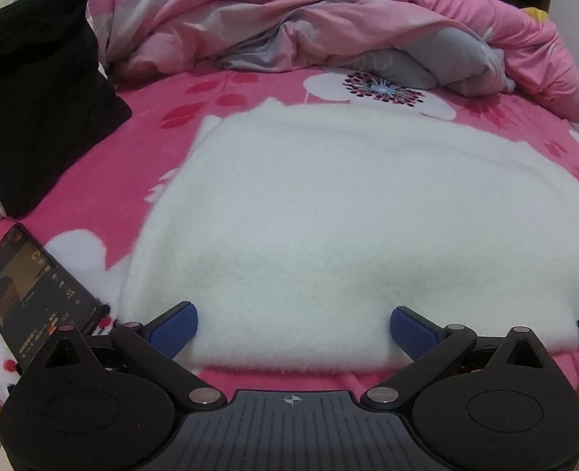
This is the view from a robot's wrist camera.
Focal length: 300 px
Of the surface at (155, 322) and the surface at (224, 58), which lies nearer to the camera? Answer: The surface at (155, 322)
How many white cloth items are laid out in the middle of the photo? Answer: Just one
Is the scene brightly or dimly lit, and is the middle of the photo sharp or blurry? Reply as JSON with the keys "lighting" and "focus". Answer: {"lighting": "bright", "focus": "sharp"}
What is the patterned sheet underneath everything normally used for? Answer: It is normally used to cover a mattress so people can sleep on it comfortably.
